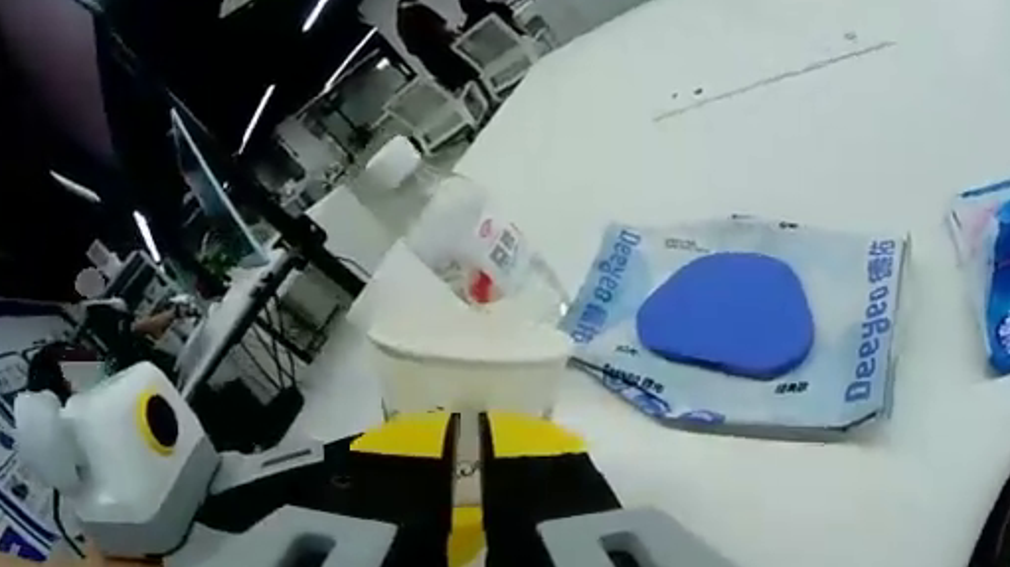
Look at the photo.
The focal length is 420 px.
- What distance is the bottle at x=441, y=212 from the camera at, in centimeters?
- Close to 24 cm.
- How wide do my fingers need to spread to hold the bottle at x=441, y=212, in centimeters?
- Looks like 5 cm.
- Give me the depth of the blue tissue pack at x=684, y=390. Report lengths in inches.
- 7 in.
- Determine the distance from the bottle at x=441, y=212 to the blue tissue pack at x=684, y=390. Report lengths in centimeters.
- Around 17 cm.
